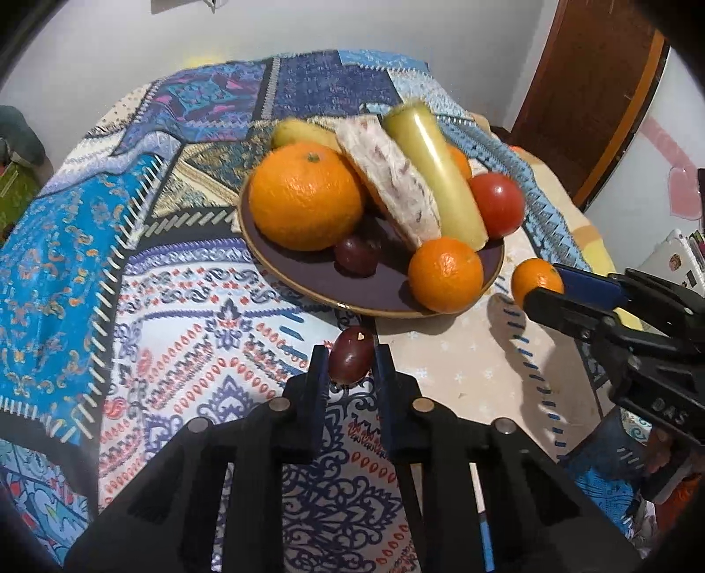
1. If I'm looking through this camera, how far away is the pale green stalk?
The pale green stalk sits about 148 mm away.
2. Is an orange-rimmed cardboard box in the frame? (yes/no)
no
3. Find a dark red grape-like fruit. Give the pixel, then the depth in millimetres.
350,362, 117 mm
